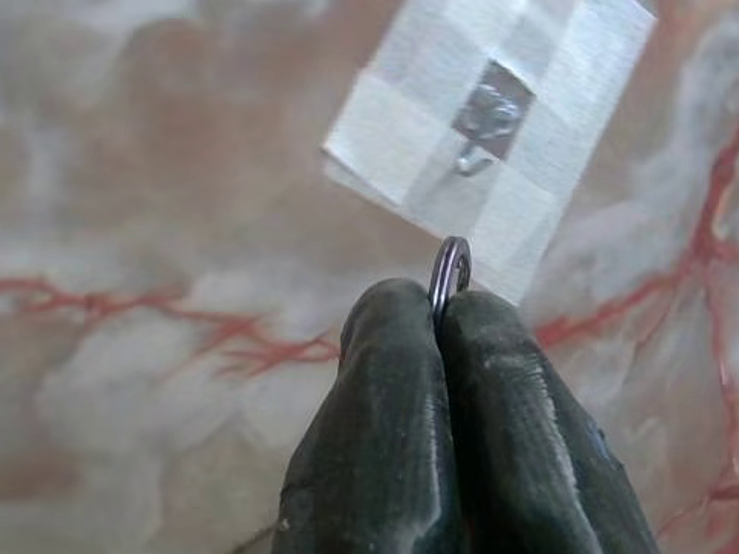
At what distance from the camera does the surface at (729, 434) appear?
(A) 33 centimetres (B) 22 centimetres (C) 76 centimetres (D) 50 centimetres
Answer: (A)
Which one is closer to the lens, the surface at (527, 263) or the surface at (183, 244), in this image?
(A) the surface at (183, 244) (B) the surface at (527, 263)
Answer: (A)
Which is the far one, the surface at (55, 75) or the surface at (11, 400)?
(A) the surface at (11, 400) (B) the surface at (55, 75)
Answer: (A)
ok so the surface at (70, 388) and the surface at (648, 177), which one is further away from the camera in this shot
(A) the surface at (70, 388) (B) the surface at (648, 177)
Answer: (B)
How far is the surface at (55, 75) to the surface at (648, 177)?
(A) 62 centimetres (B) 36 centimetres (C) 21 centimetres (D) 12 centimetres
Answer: (C)
